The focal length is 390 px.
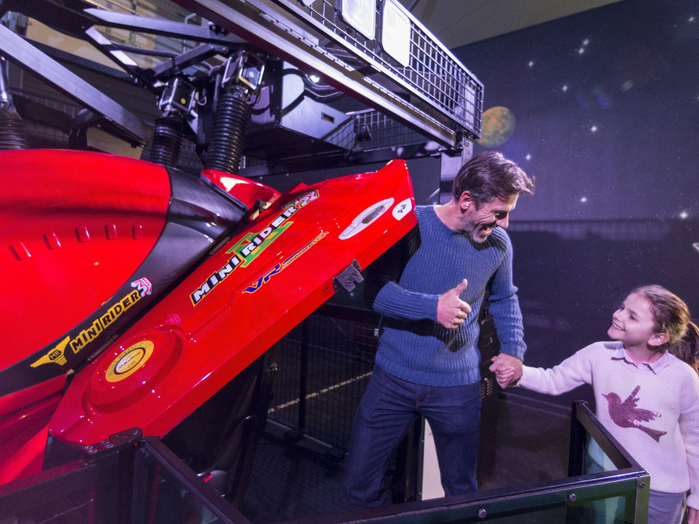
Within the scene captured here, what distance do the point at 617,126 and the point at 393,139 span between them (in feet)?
5.18

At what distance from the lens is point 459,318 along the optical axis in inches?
41.2

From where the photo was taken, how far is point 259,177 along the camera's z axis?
8.06ft

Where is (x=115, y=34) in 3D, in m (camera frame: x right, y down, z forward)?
(-1.81, -1.76, 2.98)

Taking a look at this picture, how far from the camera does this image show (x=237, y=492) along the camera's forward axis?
1136mm

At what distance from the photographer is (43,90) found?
204 centimetres

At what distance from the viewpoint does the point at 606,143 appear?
2564 millimetres

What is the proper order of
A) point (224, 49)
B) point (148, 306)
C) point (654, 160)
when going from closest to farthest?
point (148, 306), point (224, 49), point (654, 160)

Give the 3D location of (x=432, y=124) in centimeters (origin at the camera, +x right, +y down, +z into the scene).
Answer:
(34, -55, 154)

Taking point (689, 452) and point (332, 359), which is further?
point (332, 359)

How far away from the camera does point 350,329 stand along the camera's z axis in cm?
170

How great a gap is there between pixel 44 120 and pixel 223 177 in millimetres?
1384

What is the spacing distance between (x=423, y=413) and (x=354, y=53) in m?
1.10

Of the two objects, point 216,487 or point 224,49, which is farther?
point 224,49

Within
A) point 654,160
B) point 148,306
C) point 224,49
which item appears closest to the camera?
point 148,306

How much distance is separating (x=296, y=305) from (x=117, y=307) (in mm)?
393

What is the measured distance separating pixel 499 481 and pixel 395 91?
6.64ft

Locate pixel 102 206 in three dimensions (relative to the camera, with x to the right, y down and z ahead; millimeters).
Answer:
(-519, -117, 818)

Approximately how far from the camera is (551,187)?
2751mm

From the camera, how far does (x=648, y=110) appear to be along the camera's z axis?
2.43m

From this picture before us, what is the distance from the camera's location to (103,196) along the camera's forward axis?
815mm

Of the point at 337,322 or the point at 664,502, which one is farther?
the point at 337,322

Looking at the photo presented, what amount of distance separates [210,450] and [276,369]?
273 mm
